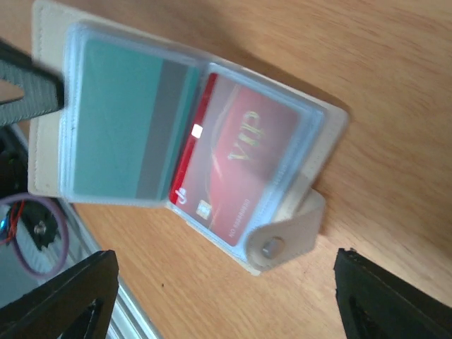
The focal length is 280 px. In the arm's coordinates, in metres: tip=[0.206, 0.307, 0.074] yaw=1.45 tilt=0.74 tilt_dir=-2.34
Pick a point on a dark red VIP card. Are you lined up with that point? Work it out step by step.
Dark red VIP card: pixel (242, 131)
Going straight down, the gripper lands at: (253, 251)
Gap right in the picture: about -0.022 m
Gap up in the picture: about 0.051 m
Picture right, in the arm's axes = (cos(yaw), sin(yaw)) = (cos(1.45), sin(1.45)) = (0.121, 0.993)
Picture up, in the arm's axes = (-sin(yaw), cos(yaw)) = (-0.993, 0.121)
Move = gap right * picture right + gap up * picture up = -0.022 * (0.121, 0.993) + 0.051 * (-0.993, 0.121) = (-0.053, -0.016) m
New position = tip + move = (0.206, 0.307) + (-0.053, -0.016) = (0.153, 0.291) m
Distance to move = sqrt((-0.053)^2 + (-0.016)^2) = 0.055 m
Lined up (within 0.02 m)? 0.055 >= 0.02, so no
